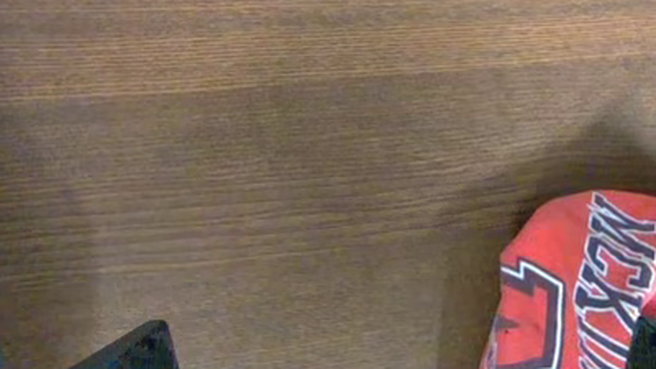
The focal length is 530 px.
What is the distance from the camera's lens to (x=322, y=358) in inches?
12.87

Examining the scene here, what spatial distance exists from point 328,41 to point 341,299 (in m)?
0.16

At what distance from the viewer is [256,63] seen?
0.33 metres

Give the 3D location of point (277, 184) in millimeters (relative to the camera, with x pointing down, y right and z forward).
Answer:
(0, -29, 331)

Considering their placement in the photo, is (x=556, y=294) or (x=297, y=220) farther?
(x=297, y=220)

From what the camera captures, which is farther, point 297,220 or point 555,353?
point 297,220

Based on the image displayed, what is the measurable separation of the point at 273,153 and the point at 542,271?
0.562ft

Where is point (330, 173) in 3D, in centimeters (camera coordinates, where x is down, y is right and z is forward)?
(-0.7, 0.3, 33.2)

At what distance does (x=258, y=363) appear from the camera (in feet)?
1.07

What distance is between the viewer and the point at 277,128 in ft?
1.09

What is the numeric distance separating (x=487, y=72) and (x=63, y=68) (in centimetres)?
25.8

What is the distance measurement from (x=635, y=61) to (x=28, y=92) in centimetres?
38.5

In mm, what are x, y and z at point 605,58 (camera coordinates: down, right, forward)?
(-87, 191, 339)

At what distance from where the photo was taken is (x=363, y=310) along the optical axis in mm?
329

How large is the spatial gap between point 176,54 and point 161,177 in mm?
74

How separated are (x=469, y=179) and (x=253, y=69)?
152mm

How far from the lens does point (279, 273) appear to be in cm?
32.9

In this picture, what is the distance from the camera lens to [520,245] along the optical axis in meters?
0.29

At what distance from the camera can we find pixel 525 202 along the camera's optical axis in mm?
334

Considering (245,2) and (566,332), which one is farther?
(245,2)

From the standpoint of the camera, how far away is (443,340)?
1.079 feet
